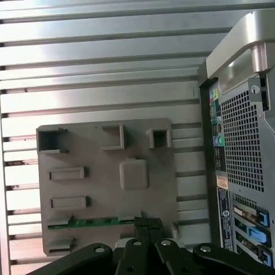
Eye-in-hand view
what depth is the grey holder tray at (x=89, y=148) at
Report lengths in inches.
14.2 inches
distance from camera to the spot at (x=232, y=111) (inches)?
11.4 inches
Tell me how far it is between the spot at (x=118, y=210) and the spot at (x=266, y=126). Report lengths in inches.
9.5 inches
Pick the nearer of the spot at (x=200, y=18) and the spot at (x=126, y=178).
the spot at (x=126, y=178)
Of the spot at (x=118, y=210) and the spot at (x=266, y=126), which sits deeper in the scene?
the spot at (x=118, y=210)
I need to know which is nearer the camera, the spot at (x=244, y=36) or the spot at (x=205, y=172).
the spot at (x=244, y=36)
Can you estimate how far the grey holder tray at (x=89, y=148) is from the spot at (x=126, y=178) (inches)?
6.0 inches
